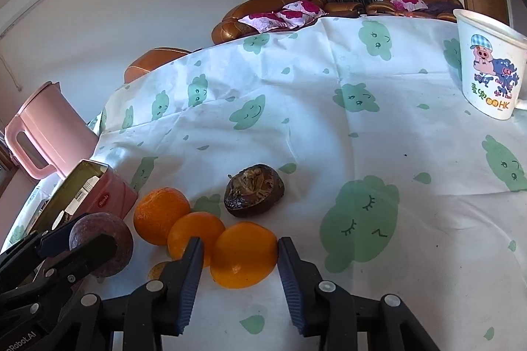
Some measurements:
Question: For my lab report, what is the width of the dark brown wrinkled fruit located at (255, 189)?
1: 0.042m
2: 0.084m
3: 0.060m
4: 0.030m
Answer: 1: 0.042m

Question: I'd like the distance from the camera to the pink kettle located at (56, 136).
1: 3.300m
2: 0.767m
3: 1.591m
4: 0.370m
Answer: 4: 0.370m

